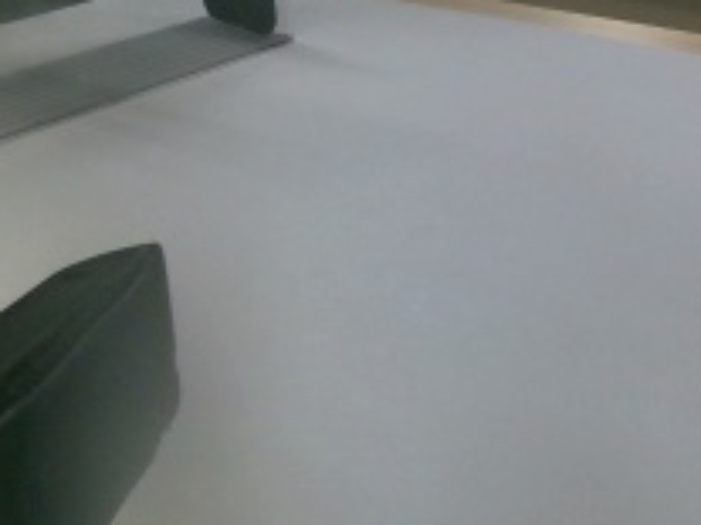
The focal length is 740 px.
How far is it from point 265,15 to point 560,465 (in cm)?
36.3

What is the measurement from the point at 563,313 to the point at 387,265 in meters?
0.067

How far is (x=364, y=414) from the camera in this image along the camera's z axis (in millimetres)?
211

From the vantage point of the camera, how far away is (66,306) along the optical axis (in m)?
0.079

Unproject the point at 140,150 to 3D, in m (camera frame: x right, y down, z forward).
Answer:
(-0.099, -0.054, 0.370)

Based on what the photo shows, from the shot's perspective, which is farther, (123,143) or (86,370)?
(123,143)

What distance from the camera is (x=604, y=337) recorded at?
22.4 centimetres

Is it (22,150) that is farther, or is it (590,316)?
(22,150)

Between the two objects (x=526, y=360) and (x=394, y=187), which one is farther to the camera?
(x=394, y=187)

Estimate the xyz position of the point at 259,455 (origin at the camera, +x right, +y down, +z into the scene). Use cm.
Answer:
(-2.3, 5.1, 20.5)

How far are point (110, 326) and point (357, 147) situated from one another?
0.918 ft

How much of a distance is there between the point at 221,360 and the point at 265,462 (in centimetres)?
4.5

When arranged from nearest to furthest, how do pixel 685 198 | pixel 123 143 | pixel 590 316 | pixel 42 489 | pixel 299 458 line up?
pixel 42 489 → pixel 299 458 → pixel 590 316 → pixel 685 198 → pixel 123 143

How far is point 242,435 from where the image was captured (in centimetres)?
21.2

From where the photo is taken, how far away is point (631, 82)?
0.379 metres

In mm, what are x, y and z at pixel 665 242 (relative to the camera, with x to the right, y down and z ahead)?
(117, -7, 259)

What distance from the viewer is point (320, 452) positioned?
20.3cm

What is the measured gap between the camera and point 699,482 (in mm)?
176

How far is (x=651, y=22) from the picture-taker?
59.43 inches

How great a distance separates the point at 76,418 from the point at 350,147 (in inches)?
11.32

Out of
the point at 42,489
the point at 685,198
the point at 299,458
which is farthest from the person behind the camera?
the point at 685,198

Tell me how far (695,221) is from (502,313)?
9.3 cm

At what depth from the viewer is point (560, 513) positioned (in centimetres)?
17.6
